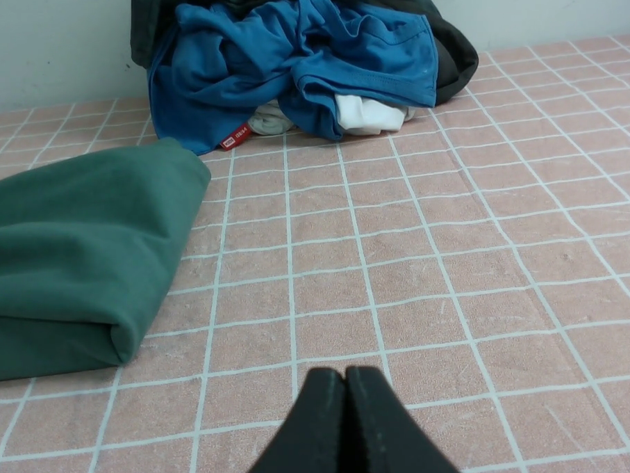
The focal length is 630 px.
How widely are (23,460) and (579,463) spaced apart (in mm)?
260

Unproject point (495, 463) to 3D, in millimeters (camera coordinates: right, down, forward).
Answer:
(80, 101, 278)

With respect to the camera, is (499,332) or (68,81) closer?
(499,332)

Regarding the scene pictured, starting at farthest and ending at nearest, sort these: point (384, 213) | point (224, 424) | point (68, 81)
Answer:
point (68, 81)
point (384, 213)
point (224, 424)

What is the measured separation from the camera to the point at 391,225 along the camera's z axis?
456mm

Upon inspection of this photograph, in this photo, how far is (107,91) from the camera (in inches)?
29.86

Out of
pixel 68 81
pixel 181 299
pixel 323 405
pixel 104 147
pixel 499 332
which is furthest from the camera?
pixel 68 81

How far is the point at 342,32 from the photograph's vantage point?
0.557 metres

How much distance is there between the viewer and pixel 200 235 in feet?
1.537

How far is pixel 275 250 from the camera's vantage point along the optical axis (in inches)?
17.40

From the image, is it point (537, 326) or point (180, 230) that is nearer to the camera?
point (537, 326)

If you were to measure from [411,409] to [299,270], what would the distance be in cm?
13.8

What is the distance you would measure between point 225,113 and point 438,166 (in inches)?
7.96

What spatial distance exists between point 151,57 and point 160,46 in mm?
15

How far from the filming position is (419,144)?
56.4 cm

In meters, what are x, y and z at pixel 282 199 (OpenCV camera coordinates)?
(-0.026, -0.030, 0.502)

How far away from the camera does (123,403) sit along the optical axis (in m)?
0.334

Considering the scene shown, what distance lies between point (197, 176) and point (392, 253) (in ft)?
0.549

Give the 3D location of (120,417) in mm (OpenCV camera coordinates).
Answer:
(-100, 93, 326)

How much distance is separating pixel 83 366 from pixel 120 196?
0.126m

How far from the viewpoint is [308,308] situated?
384 millimetres

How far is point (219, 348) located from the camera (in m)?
0.362

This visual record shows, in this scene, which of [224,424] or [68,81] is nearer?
[224,424]
